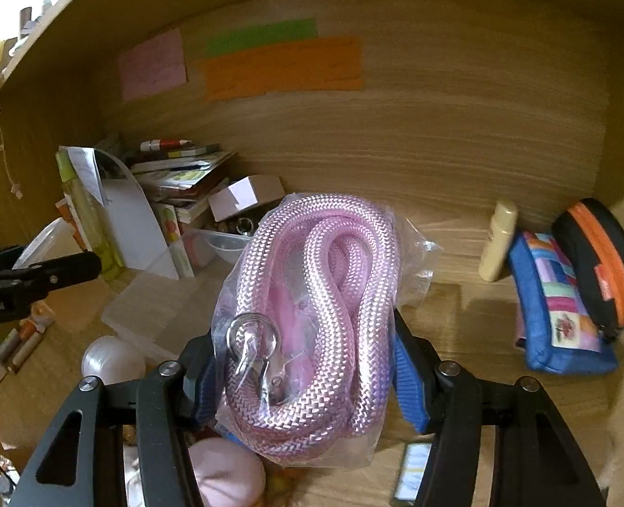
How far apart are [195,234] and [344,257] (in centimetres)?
25.5

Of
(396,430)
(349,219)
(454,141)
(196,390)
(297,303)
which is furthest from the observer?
(454,141)

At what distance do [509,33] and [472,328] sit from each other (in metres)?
0.32

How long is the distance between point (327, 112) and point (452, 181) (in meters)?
0.17

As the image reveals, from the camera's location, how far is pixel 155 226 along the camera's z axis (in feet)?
1.06

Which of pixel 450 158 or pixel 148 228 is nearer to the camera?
pixel 450 158

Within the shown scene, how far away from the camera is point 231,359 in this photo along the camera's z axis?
95 millimetres

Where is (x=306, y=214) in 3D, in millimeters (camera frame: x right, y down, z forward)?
(-3, -18, 136)

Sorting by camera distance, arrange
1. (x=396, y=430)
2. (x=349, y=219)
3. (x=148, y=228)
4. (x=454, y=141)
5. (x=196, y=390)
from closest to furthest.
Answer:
(x=196, y=390)
(x=349, y=219)
(x=396, y=430)
(x=454, y=141)
(x=148, y=228)

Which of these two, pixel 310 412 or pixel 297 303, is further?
pixel 297 303

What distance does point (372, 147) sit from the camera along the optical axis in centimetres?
31.4

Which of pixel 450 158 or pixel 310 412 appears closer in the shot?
pixel 310 412

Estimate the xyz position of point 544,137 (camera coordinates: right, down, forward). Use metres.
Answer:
(0.266, -0.128, 0.229)

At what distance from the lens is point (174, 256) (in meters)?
0.32

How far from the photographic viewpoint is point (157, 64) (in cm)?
31.1

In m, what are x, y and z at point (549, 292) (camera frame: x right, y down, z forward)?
(0.224, 0.039, 0.203)

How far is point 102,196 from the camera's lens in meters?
0.25

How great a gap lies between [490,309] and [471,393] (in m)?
0.27

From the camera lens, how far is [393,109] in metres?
0.28

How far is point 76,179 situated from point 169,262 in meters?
0.20

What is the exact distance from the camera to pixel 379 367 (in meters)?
0.09

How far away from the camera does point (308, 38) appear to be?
0.836 ft

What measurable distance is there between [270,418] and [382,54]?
0.32m
